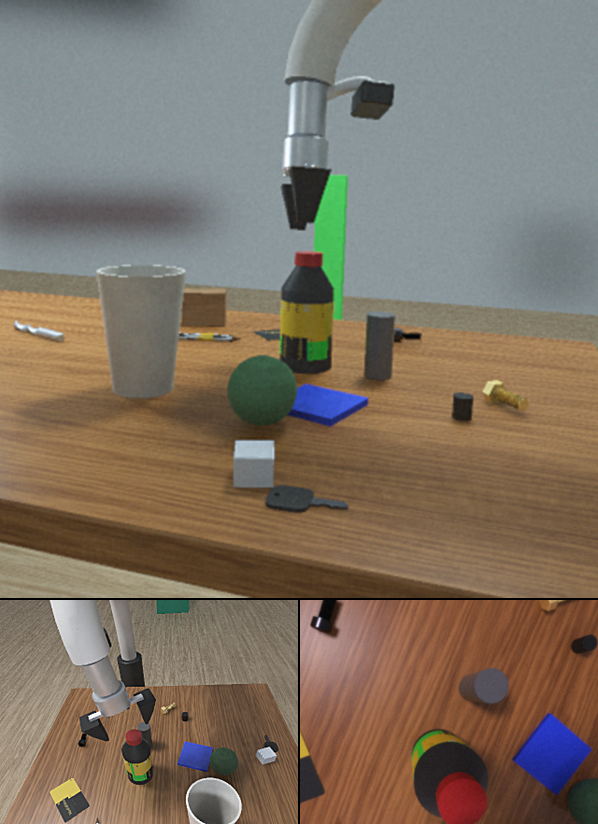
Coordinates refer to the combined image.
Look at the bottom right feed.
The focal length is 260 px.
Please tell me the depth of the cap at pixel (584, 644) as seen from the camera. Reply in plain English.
Estimated at 274mm.
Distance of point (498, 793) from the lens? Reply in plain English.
The camera is 292mm from point (498, 793).
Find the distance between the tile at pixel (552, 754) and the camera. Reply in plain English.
Maybe 292mm.
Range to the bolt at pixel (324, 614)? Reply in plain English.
Maybe 236mm.
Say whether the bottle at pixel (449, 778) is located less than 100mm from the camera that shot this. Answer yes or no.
No.
